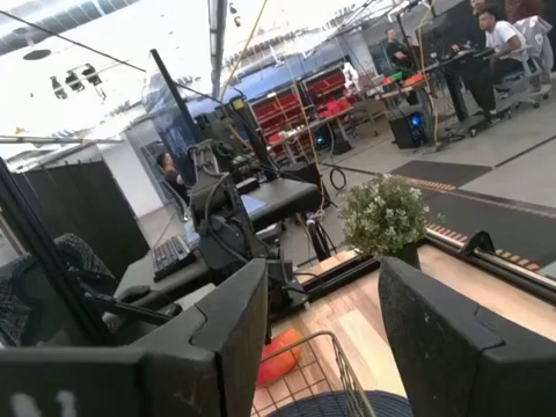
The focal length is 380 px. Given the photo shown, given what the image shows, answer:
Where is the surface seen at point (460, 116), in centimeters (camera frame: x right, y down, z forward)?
(226.1, -114.1, 454.6)

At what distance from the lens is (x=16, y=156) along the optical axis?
13.605 ft

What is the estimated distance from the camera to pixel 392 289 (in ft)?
0.317

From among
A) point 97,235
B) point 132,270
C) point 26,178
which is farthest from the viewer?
point 97,235

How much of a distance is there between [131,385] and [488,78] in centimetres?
518.5

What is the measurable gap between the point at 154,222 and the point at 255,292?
15.310ft

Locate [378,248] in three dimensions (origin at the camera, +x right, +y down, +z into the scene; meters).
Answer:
(0.185, 0.074, 0.683)

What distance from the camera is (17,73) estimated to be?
3.899 m

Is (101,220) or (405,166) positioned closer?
(101,220)

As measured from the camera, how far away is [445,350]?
7.0cm

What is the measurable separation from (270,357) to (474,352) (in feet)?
1.946

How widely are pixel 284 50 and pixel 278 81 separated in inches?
14.85

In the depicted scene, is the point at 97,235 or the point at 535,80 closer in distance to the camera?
the point at 97,235

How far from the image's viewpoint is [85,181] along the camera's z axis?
3.983 meters

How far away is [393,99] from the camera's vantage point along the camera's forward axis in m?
4.741

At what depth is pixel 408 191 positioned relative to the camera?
27.27 inches

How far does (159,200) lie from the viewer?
15.178ft
